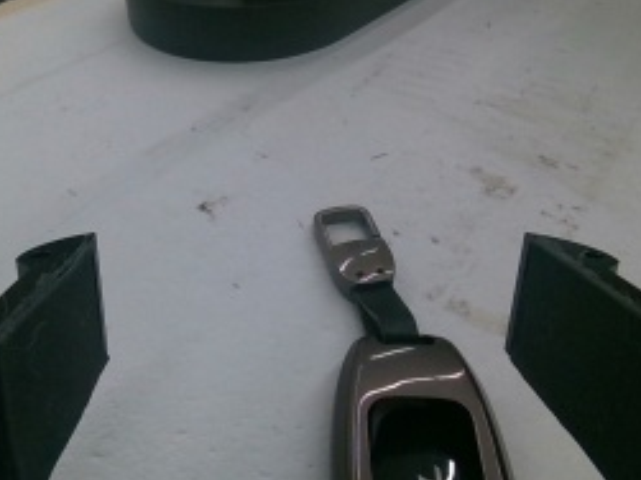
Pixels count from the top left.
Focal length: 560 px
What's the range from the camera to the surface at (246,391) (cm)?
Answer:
15.9
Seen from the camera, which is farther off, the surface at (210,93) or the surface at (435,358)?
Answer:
surface at (210,93)
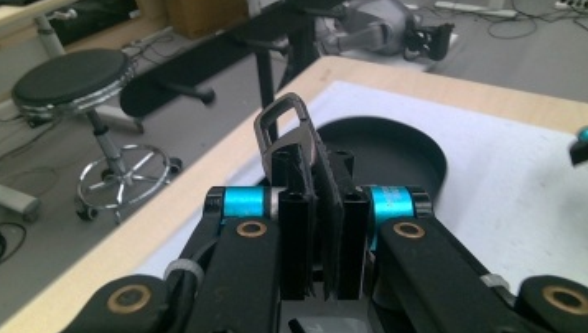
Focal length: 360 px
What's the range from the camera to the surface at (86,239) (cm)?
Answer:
115.7
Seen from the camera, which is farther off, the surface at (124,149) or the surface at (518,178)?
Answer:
surface at (124,149)
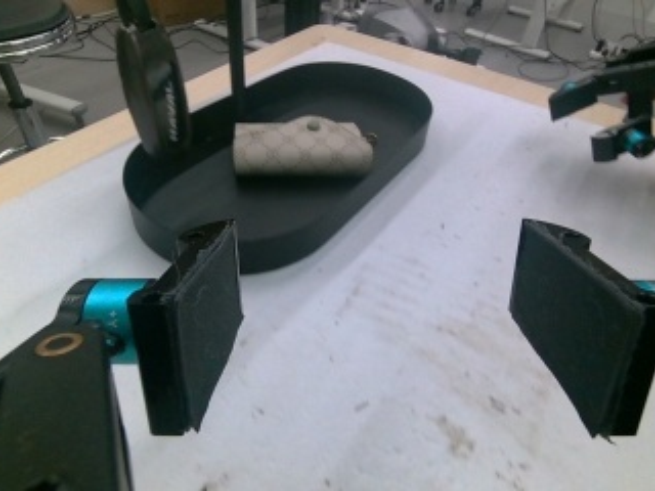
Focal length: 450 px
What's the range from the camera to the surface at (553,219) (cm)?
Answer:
34.4
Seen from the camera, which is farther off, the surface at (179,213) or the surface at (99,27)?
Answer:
surface at (99,27)
